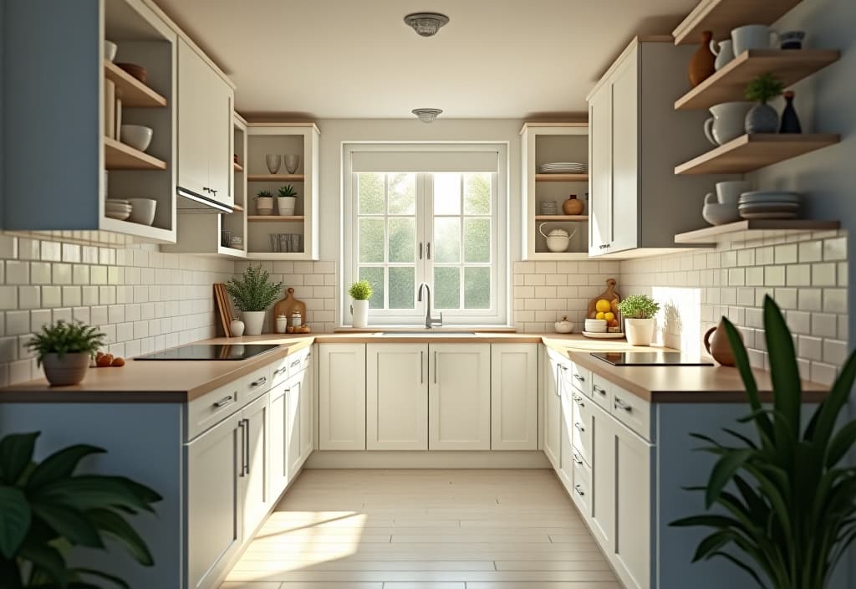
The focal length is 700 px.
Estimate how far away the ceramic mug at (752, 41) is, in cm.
252.1
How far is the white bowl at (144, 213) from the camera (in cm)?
292.8
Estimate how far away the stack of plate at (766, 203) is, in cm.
247.7
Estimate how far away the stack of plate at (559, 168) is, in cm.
519.1
